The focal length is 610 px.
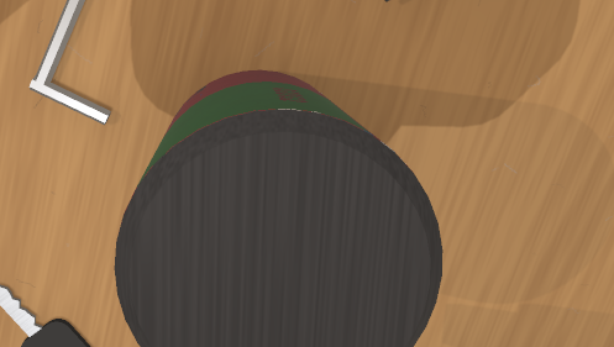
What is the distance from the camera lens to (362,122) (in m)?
0.241

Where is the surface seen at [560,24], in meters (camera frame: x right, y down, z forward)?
(0.093, -0.056, 0.241)

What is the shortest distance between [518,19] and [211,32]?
114 mm

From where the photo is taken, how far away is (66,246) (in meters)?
0.238

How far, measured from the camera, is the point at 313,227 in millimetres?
132

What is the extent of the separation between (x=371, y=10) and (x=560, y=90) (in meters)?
0.080

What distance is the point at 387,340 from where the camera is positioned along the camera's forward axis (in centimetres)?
14.1

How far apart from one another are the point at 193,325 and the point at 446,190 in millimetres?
145

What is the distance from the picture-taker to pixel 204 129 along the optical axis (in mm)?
127

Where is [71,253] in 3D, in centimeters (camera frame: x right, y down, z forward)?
(-9.6, 3.3, 23.9)

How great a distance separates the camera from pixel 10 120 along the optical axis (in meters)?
0.223

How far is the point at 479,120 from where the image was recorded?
0.247 m

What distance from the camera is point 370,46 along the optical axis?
0.234 meters
